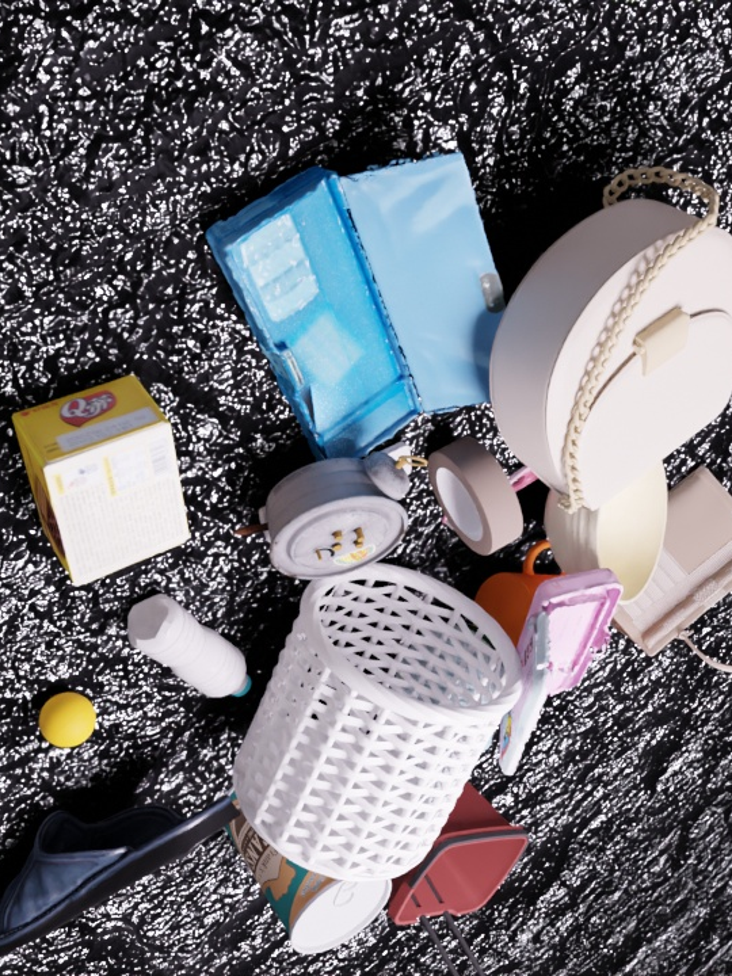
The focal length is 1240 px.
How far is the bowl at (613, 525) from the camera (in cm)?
112.3
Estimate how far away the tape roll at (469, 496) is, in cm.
100.6
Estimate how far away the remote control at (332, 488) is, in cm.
96.9
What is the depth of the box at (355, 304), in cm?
85.8
